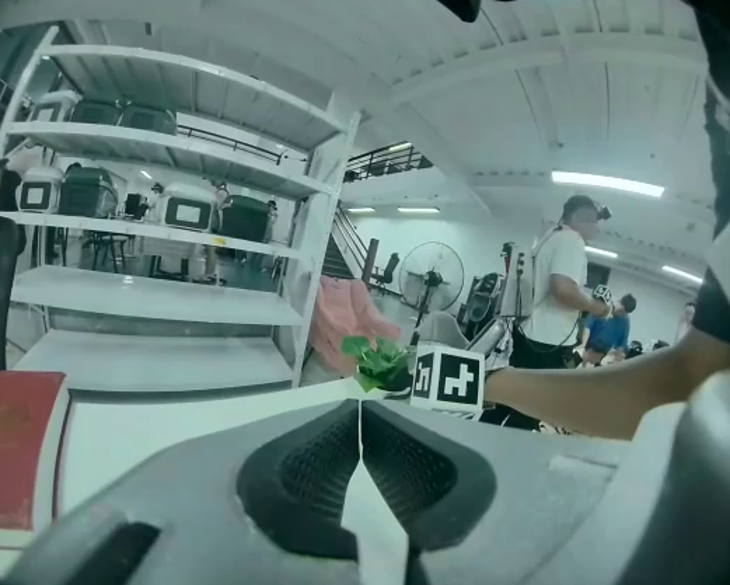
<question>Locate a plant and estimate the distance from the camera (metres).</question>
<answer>(x=377, y=361), 0.39 meters</answer>
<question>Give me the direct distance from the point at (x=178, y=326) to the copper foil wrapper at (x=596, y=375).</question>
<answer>I don't see a copper foil wrapper.</answer>
